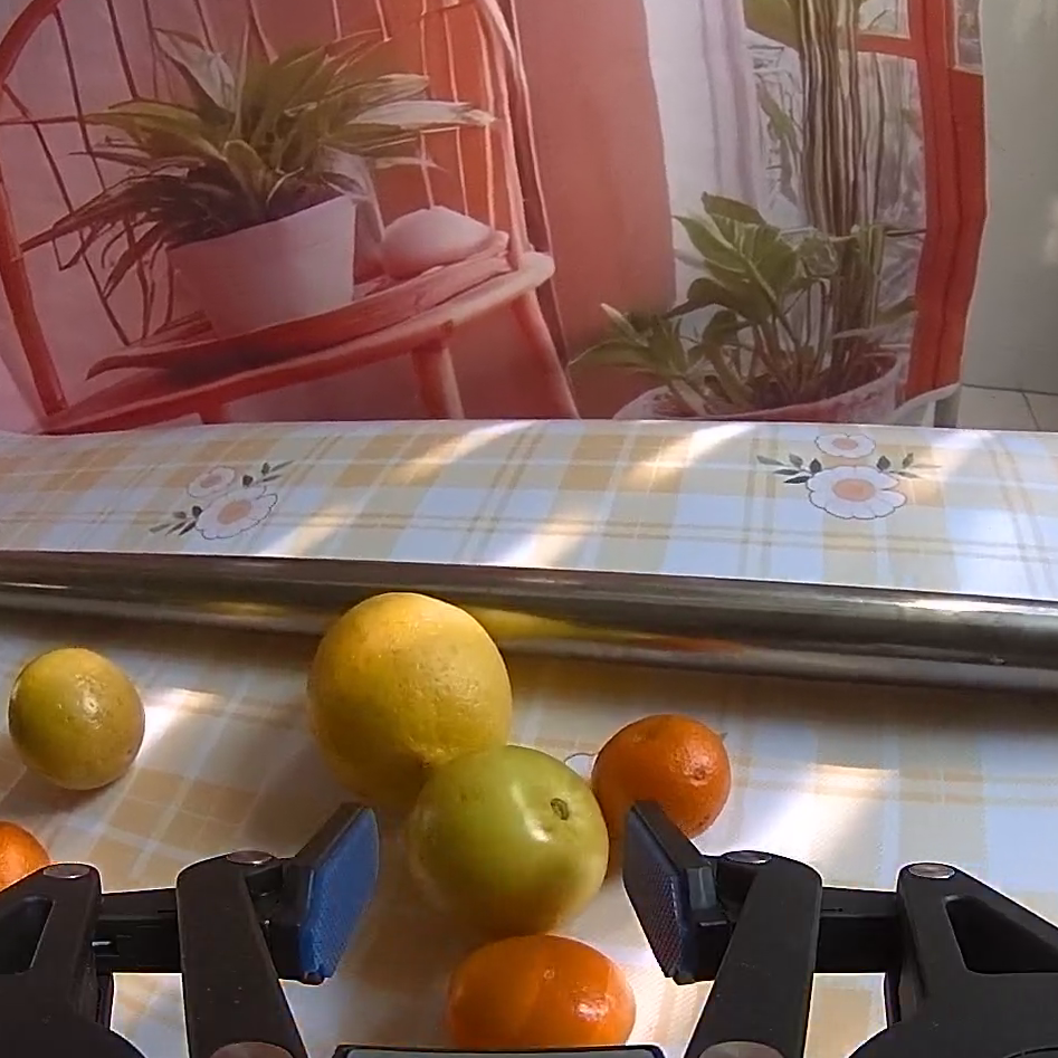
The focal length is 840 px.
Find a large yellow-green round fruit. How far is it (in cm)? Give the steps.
Location: (508, 844)
Opposite edges: (427, 782), (591, 896)
Span in pixels = √((591 - 427)² + (896 - 782)²) = 200 px
Real span ≈ 4.6 cm
Distance = focal length · real span / span in pixels = 840 · 4.6 / 200 = 19.3 cm
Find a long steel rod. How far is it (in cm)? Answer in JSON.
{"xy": [806, 631], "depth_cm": 22.3}
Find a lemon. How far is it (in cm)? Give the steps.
Location: (409, 687)
Opposite edges: (321, 749), (488, 634)
Span in pixels = √((488 - 321)² + (749 - 634)²) = 203 px
Real span ≈ 5.3 cm
Distance = focal length · real span / span in pixels = 840 · 5.3 / 203 = 21.9 cm
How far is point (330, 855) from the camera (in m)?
0.11
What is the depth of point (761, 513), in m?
0.30
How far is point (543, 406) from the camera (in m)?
0.72
